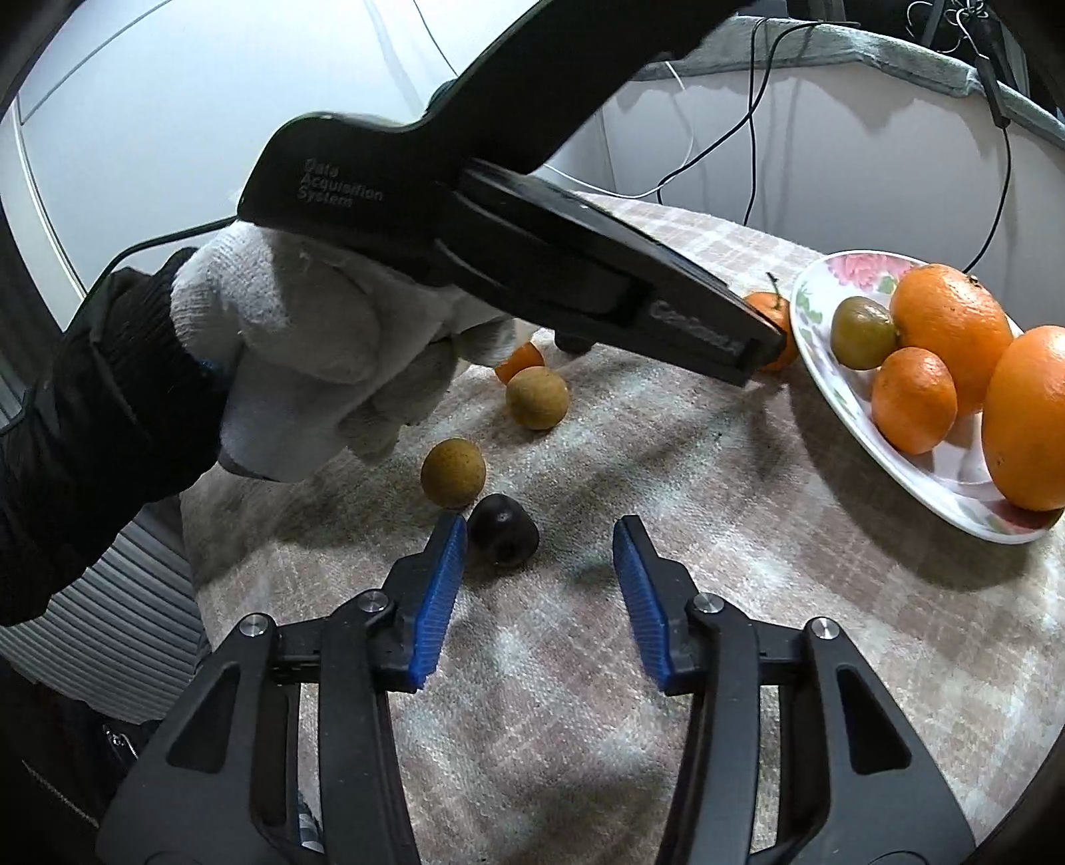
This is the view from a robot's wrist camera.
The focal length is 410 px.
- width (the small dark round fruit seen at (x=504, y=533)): 25 mm
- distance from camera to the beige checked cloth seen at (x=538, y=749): 93 mm
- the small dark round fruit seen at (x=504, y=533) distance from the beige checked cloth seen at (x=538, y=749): 71 mm
